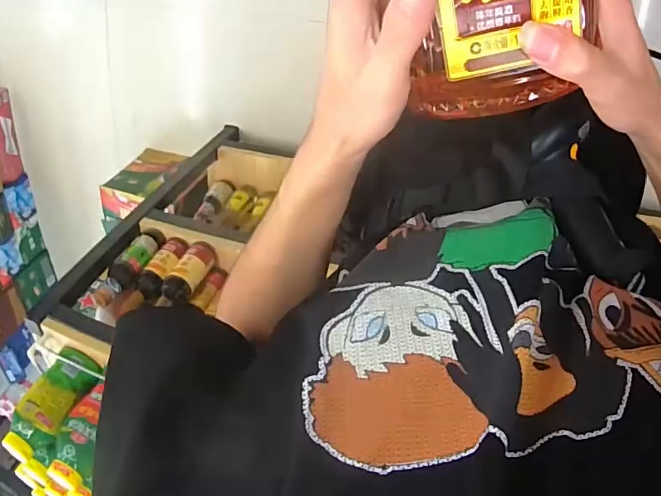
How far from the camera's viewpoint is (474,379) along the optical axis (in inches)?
9.16

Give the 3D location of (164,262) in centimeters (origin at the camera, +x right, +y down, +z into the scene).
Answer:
(-34.3, 4.1, 102.2)

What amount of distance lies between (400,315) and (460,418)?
73 millimetres

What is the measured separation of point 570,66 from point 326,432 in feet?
0.679

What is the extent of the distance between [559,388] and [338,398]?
10.7cm

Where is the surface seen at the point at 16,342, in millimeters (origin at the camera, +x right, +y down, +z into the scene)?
(-1373, 487, 1909)

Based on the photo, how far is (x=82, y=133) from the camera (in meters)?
1.619

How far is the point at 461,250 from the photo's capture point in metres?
0.299

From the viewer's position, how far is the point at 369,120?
0.834ft

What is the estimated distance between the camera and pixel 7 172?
1708 millimetres

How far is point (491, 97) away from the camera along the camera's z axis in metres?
0.262

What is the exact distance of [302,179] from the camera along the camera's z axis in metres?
0.312

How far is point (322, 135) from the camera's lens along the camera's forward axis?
291 mm

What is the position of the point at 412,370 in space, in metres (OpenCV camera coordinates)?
(0.039, 0.062, 0.247)

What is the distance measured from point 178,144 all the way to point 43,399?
3.404 ft

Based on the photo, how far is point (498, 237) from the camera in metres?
0.302
